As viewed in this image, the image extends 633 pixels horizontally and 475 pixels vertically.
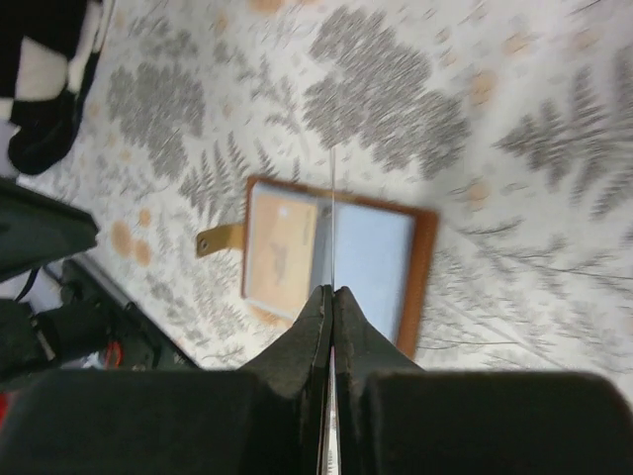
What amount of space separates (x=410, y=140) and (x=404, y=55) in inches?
1.98

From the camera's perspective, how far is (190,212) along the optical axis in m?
0.398

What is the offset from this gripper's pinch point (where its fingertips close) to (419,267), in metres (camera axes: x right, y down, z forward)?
(0.058, -0.001, 0.114)

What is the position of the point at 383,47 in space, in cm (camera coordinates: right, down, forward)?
(4.2, -11.8, 26.4)

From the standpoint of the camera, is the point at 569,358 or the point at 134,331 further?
the point at 134,331

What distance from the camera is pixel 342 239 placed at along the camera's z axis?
0.288 m

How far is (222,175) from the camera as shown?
365 mm

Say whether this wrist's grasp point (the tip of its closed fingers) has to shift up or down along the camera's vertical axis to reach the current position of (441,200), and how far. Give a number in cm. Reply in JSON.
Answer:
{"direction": "up", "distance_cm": 4.2}

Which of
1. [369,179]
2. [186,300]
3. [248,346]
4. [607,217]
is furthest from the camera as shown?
[186,300]

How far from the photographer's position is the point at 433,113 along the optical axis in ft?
0.822

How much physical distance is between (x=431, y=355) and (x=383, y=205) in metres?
0.102

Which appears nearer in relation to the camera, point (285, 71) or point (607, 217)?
point (607, 217)

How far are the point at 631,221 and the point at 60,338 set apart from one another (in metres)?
0.498

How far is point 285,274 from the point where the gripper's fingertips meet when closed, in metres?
0.171

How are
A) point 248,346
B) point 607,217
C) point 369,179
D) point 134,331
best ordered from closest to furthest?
point 607,217 → point 369,179 → point 248,346 → point 134,331

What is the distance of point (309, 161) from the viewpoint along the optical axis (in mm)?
309

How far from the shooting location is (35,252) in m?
0.208

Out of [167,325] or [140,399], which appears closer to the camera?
[140,399]

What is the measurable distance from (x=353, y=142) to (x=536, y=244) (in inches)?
5.13

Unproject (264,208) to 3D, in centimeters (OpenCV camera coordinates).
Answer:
(-3.8, -2.2, 32.0)

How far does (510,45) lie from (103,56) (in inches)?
15.79

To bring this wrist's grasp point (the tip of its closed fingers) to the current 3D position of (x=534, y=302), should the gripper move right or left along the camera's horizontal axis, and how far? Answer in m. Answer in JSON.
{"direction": "right", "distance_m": 0.115}

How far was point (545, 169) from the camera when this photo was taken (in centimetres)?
21.9

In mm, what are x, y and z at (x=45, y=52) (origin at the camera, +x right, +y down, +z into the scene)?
(-259, -176, 419)

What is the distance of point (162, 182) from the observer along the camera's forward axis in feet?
1.368

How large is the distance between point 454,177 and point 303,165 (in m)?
0.113

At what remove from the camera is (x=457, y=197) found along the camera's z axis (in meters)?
0.249
